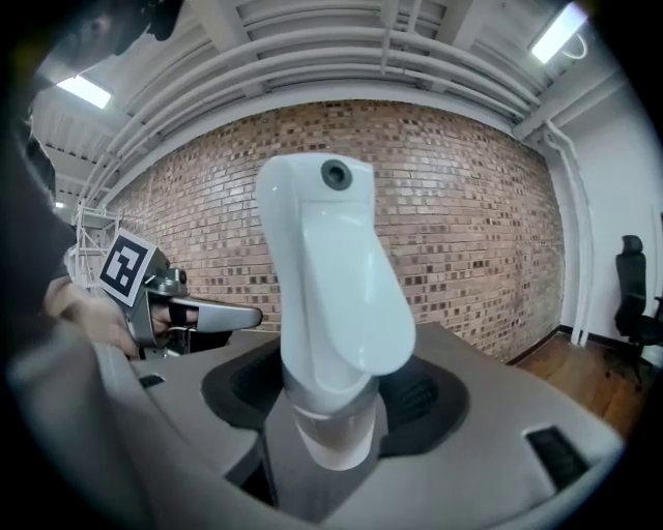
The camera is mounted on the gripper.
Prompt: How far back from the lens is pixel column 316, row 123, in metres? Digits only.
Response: 0.904

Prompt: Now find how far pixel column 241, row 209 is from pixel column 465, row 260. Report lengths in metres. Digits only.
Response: 1.534

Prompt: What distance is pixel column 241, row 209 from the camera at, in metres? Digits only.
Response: 0.928

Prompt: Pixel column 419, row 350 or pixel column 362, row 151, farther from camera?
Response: pixel column 362, row 151

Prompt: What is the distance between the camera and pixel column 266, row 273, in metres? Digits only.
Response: 0.920

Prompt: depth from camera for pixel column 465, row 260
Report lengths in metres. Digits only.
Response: 0.866

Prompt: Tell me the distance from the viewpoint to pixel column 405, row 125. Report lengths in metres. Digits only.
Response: 0.874

